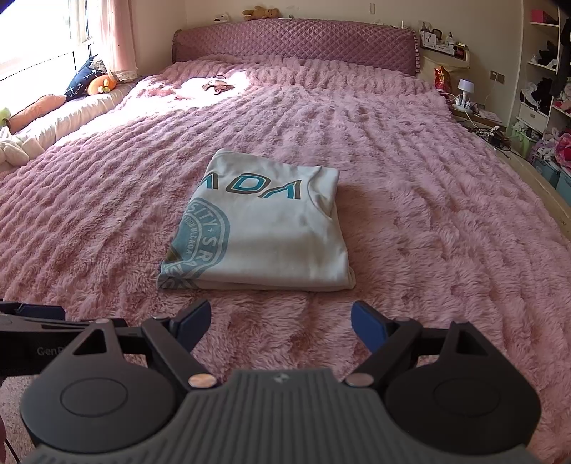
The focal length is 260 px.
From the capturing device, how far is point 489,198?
42.3 centimetres

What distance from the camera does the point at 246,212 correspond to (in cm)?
37.9

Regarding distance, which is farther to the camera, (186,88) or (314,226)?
(186,88)

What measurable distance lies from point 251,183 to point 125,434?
0.435 m

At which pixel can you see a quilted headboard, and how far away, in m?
(293,43), 1.599 m

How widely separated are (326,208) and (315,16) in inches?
86.02

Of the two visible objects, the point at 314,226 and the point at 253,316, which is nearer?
the point at 253,316

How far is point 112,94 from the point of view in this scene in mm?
1233

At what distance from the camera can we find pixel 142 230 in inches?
15.39

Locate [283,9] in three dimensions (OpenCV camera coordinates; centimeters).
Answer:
(1.5, -191.9, 161.2)

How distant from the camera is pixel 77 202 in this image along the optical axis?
1.529ft

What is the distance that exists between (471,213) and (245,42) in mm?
2044

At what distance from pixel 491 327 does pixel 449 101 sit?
1534 millimetres

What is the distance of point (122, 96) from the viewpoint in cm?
128.6

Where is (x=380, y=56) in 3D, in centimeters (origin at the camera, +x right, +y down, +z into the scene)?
(72.1, -133.3, 151.3)

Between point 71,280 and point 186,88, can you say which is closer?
point 71,280

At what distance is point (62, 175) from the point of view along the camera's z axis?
1.863 ft

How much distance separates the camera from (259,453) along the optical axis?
3.6 cm
